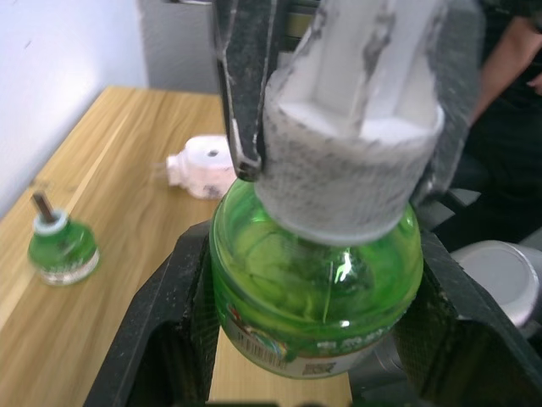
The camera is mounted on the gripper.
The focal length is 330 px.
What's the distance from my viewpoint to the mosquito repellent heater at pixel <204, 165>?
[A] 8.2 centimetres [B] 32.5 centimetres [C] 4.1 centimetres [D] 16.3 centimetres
[B]
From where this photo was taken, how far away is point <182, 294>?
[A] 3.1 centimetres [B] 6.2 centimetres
[B]
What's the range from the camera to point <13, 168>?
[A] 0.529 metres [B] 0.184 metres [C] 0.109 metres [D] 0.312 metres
[D]
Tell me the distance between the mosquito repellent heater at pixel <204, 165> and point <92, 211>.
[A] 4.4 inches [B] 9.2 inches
[A]
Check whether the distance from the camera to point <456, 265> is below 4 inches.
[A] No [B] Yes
[B]
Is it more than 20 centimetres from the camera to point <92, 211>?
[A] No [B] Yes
[B]
